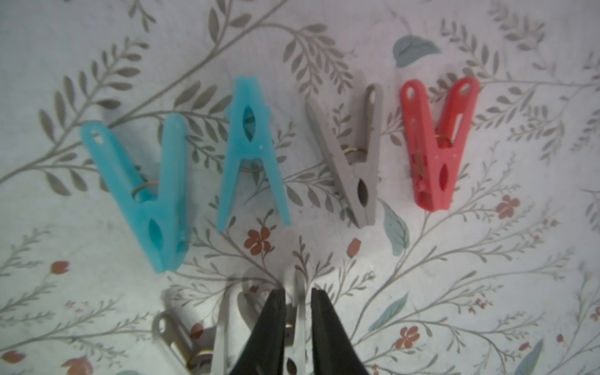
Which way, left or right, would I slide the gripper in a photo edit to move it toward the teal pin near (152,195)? left
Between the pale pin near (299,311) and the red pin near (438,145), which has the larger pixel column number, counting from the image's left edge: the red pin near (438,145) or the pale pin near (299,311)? the red pin
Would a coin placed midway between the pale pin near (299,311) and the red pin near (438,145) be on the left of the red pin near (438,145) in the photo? yes
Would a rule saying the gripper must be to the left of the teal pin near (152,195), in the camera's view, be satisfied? no
